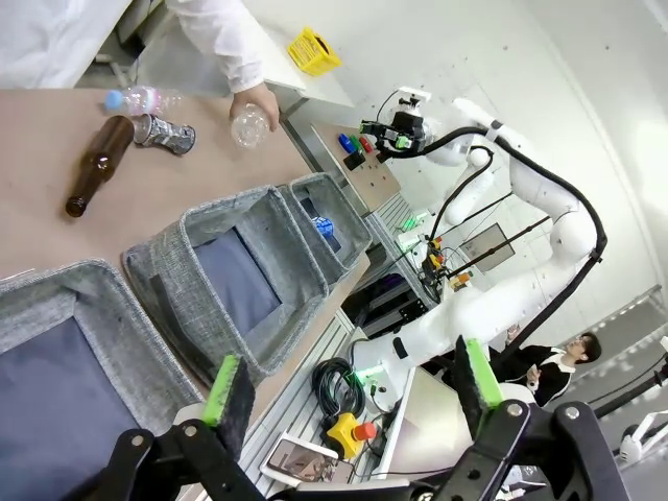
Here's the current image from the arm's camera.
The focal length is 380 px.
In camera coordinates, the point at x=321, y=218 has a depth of 0.94 m.
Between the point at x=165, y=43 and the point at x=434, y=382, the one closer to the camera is the point at x=434, y=382.
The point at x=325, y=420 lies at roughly 0.80 m from the camera.
